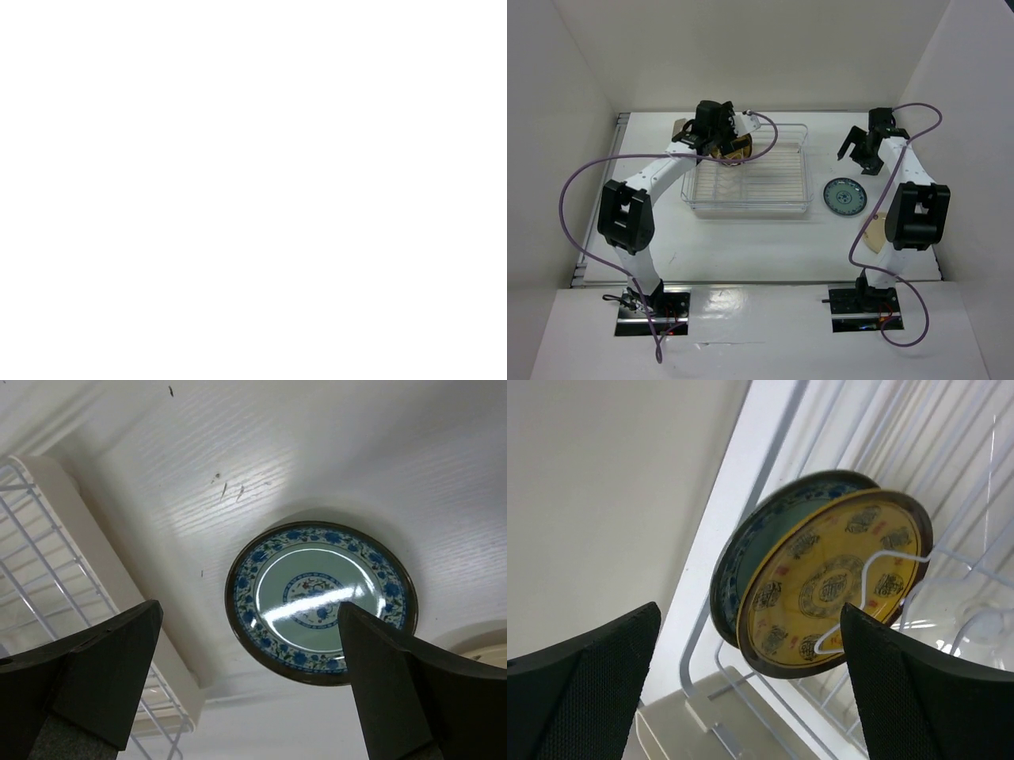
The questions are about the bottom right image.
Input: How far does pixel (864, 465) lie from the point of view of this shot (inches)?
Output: Approx. 11.1 inches
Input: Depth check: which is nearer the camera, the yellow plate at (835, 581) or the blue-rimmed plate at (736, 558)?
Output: The blue-rimmed plate
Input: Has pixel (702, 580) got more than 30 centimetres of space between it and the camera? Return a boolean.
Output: True
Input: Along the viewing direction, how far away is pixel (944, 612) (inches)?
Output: Approx. 9.7 inches
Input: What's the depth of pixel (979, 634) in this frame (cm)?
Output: Approx. 23.1 centimetres
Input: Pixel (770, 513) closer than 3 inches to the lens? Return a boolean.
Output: False
